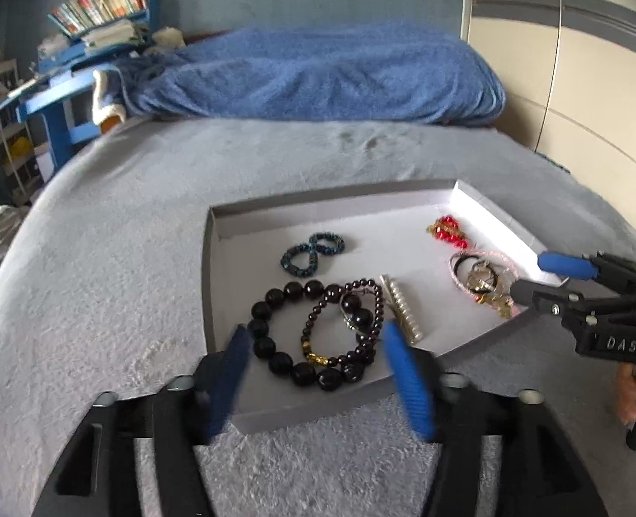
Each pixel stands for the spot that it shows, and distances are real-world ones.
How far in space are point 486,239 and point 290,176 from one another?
0.261 meters

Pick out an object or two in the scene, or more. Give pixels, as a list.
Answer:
- dark bead bracelets (301, 336)

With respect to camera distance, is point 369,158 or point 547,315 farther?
point 369,158

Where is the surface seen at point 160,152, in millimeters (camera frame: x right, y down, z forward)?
(-312, -210, 461)

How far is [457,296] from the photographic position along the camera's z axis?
208mm

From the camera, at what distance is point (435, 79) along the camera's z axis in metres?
0.695

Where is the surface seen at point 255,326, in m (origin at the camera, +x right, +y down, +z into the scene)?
(-0.039, 0.043, 0.167)

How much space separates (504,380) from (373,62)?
945 mm

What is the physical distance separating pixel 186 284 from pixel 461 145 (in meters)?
0.675

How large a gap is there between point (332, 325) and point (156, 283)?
149mm

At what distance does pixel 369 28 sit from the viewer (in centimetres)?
83.2

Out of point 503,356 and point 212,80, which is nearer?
point 503,356

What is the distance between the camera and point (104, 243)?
0.792 ft

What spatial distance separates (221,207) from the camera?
0.786 feet

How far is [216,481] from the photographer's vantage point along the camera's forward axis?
0.334ft

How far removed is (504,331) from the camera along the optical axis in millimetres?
155

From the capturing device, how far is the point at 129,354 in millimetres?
153

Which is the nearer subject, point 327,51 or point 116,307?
point 116,307
